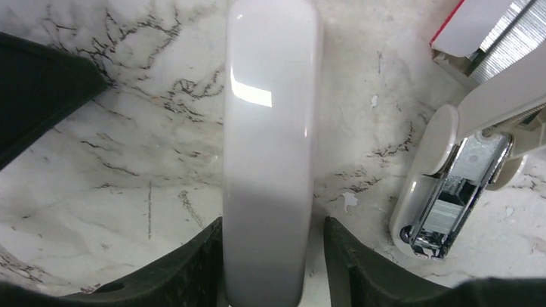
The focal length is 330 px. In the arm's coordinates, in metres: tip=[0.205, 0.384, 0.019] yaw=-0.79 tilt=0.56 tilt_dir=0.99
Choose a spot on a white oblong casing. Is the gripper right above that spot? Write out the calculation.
White oblong casing: at (273, 27)
Spot straight below the gripper: (278, 224)
Error right in the picture ≈ 0.007 m
Error up in the picture ≈ 0.076 m
Picture right, in the arm's axes = (cos(yaw), sin(yaw)) = (cos(-0.79), sin(-0.79)) = (0.704, -0.710)
Picture up, in the arm's axes = (-sin(yaw), cos(yaw)) = (0.710, 0.704)
Move = error right · picture right + error up · picture up = 0.007 · (0.704, -0.710) + 0.076 · (0.710, 0.704) = (0.059, 0.049) m
New position = tip + move = (0.205, 0.384) + (0.059, 0.049) = (0.264, 0.433) m
Distance to move = √(0.059² + 0.049²) = 0.077 m
Lined up (within 0.02 m)? 0.077 ≥ 0.02, so no
